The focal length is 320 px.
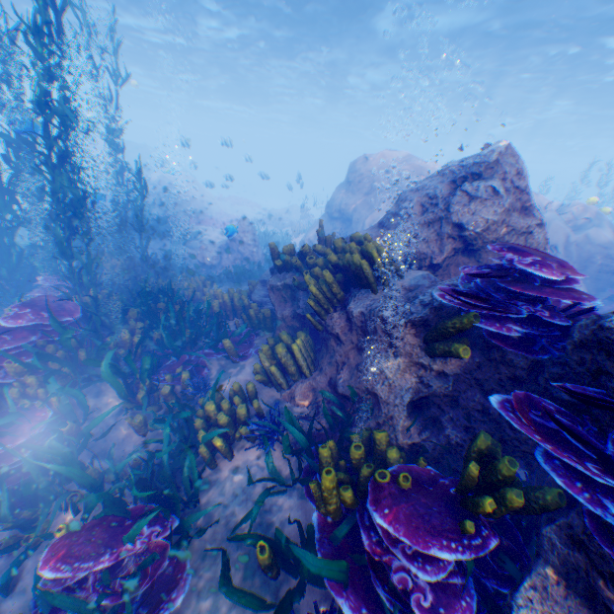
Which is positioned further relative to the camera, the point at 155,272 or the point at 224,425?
the point at 155,272

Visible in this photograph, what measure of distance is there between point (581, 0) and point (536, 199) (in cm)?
1037

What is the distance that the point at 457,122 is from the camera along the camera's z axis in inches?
1547

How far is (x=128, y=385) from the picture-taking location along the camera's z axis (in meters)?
5.21

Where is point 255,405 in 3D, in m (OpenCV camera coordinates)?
(-0.74, 1.40, 4.53)

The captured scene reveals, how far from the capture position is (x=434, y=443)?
11.5 ft

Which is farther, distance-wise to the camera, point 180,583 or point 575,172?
point 575,172

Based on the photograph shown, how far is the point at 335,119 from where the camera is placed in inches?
1755

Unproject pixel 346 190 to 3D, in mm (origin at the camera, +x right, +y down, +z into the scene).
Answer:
(1968, -5776, 15526)

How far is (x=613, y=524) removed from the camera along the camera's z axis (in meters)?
1.84

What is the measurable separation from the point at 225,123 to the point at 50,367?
208ft

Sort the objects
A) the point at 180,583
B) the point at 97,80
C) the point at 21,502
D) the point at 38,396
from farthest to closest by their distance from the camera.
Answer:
the point at 97,80 → the point at 38,396 → the point at 21,502 → the point at 180,583

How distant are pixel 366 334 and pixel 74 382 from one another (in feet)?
15.8

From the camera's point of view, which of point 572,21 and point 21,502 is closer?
point 21,502

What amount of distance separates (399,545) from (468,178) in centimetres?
524

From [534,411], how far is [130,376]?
5590 mm

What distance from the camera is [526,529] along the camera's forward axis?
2.87 meters

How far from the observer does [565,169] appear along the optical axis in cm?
7388

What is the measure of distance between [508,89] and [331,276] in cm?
3226

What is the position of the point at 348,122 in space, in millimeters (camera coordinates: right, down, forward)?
(6091, -26784, 45680)

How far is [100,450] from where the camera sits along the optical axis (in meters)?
4.80

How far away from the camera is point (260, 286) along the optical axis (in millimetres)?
8666

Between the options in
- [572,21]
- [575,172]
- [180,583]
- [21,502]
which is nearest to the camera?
[180,583]
